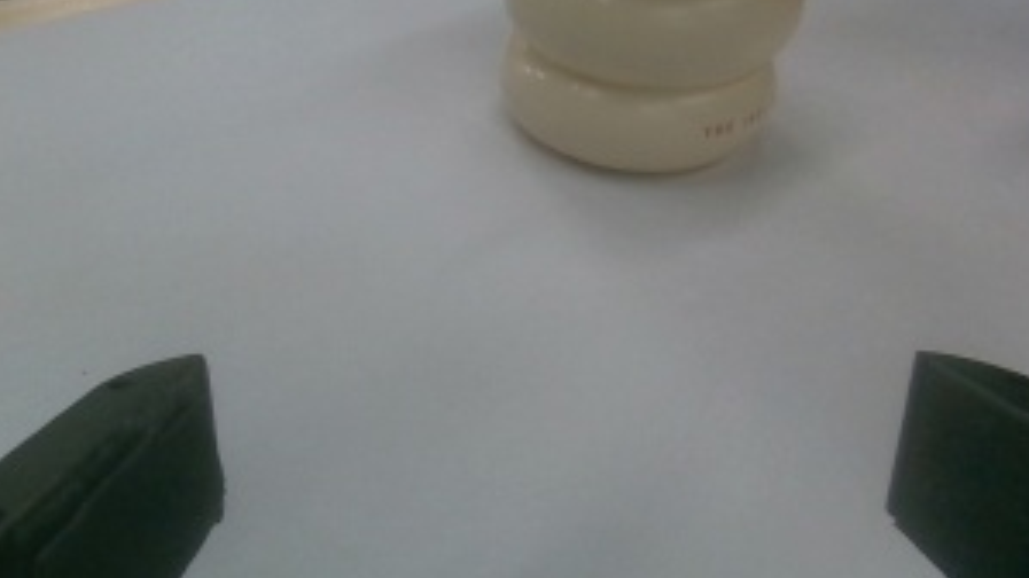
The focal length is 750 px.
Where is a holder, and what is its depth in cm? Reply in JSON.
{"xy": [648, 43], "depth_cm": 22.9}
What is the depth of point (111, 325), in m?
0.21
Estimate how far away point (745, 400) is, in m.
0.20
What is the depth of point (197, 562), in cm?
15.9
